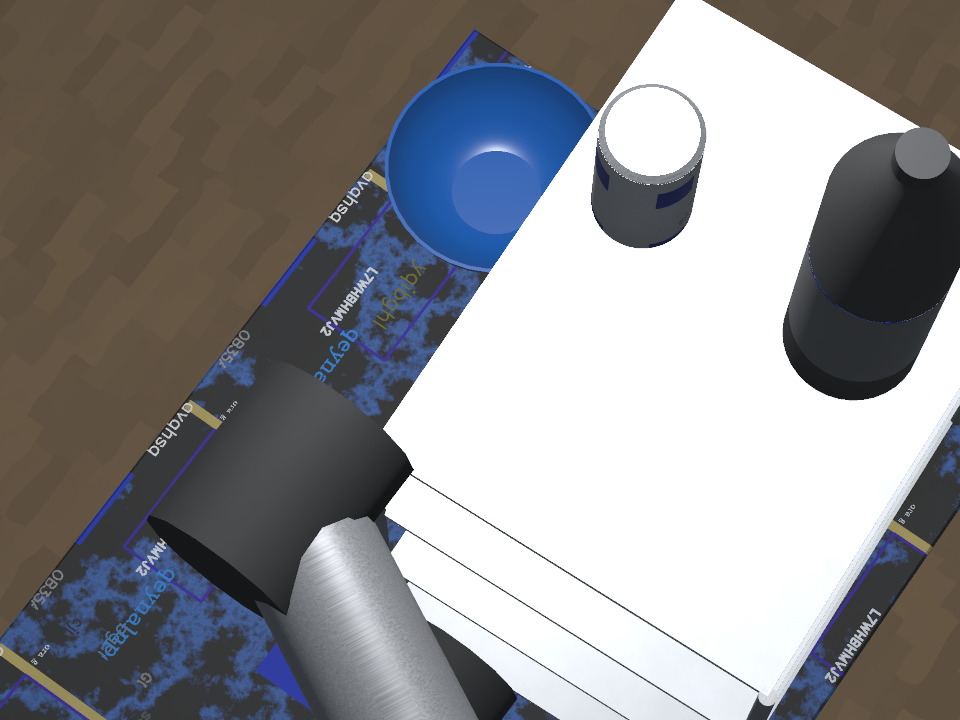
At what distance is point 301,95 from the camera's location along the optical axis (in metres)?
3.359

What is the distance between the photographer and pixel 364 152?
3.338 metres

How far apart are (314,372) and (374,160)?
7.40 inches

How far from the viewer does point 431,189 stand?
2392 millimetres

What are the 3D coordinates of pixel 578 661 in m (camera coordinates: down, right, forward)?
(0.217, 0.071, 2.122)

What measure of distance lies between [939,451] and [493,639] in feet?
1.267

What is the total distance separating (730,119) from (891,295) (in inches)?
11.33

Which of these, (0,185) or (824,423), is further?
(0,185)

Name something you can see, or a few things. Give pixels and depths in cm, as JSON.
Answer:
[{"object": "can", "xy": [647, 165], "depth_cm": 178.1}]

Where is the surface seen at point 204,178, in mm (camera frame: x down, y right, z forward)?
(-205, -312, 3328)

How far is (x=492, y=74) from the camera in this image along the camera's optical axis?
2.378 metres

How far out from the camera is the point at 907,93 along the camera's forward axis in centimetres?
336.2

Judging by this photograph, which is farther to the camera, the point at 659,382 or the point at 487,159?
the point at 487,159

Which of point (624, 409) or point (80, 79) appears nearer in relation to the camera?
point (624, 409)

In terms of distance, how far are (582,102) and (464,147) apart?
11.1 cm

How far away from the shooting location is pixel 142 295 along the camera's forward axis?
3285 millimetres

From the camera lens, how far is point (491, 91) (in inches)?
94.17

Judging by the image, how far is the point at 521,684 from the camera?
7.453 ft
